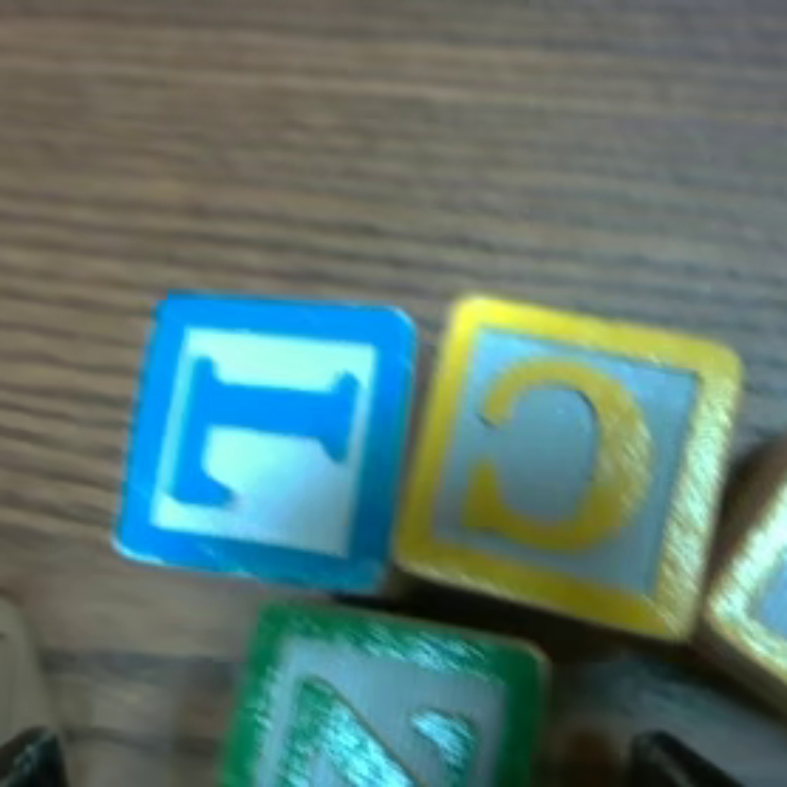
Query: Which way should I push the yellow-edged block at (564,477) to get it closer to the small wooden block at (389,717): right or left, from the camera's view?
Result: left
Query: If the image were displayed upside down on a monitor, which of the blue block at (276,377) or the small wooden block at (389,717) would a viewer see further up the screen?
Result: the small wooden block
Query: Which way in the image should the blue block at (276,377) be dragged so it ends up nearer the yellow-edged block at (564,477), right or left?
Result: right
